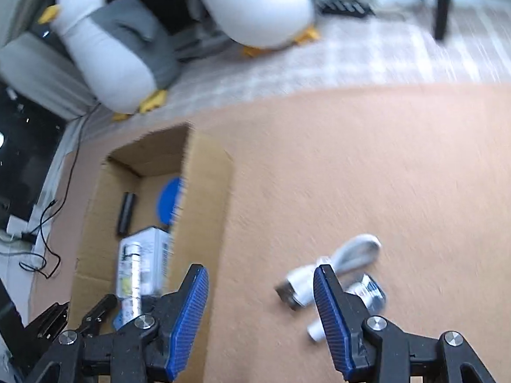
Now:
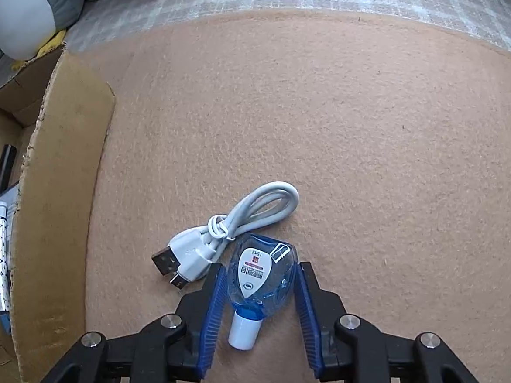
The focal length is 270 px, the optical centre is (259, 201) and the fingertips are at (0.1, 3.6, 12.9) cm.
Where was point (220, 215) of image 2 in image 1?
[324, 257]
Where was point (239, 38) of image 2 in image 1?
[329, 112]
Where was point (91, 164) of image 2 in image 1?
[218, 216]
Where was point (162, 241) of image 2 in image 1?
[280, 275]
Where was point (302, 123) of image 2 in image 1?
[382, 187]
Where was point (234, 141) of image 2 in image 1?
[333, 202]
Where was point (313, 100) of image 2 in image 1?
[389, 168]
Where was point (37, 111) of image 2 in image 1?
[163, 171]
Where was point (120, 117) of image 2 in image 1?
[239, 179]
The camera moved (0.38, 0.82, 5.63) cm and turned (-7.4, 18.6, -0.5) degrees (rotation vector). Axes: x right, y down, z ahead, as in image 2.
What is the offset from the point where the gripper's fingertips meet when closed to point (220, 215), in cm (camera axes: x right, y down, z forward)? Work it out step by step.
Same point in image 1: (324, 257)
Lens distortion: too large to triangulate
Estimated depth: about 13.3 cm
Right of the camera = (x - centre x) * depth / focal length = (220 - 259) * 13.3 / 270 = -1.9 cm
Down from the camera = (y - centre y) * depth / focal length = (215 - 201) * 13.3 / 270 = 0.7 cm
Offset = (right, down, depth) - fingertips = (-1.9, 0.7, 13.3) - (0.1, 3.6, 12.9) = (-2.0, -2.9, 0.4) cm
Would closing now pinch that exact spot? no
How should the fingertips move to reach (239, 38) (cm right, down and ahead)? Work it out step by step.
Same point in image 1: (329, 112)
Lens distortion: too large to triangulate
Estimated depth: about 16.7 cm
Right of the camera: about -1.4 cm
Down from the camera: about -11.6 cm
Offset = (right, down, depth) - fingertips = (-1.4, -11.6, 16.7) - (0.1, 3.6, 12.9) = (-1.5, -15.2, 3.8) cm
Would closing now pinch that exact spot? no
